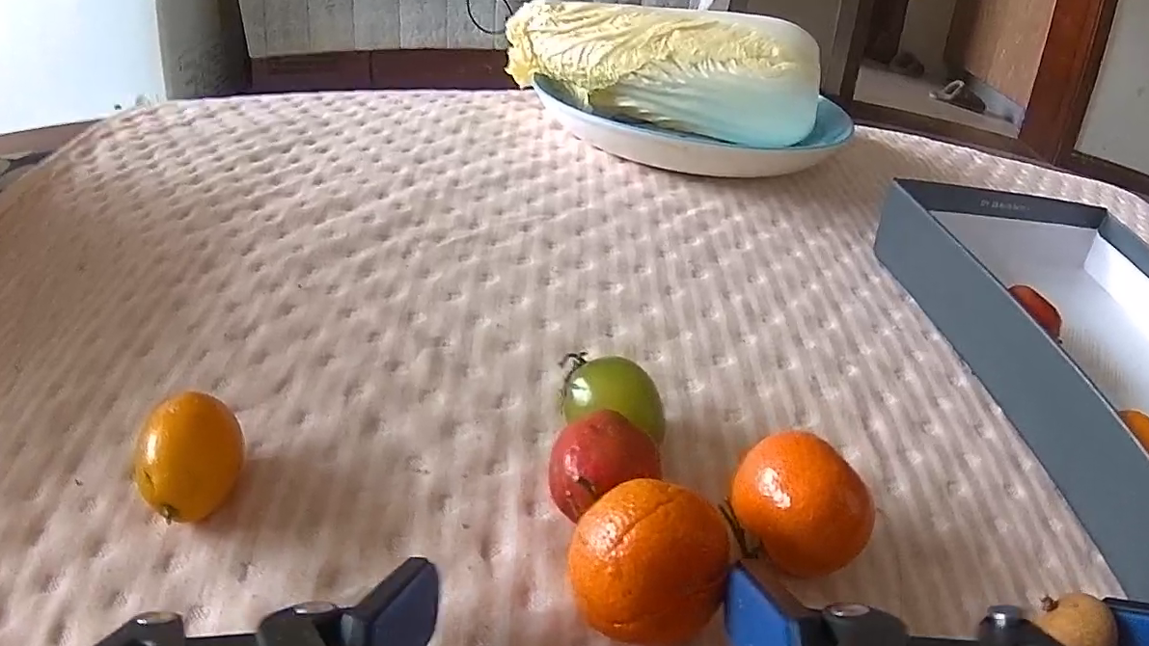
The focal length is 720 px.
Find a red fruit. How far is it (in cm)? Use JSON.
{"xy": [597, 451], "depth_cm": 18.5}
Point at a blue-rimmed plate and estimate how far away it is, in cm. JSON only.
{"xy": [672, 151], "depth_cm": 35.9}
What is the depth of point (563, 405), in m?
0.216
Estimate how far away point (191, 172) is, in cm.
35.6
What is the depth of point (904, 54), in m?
2.962
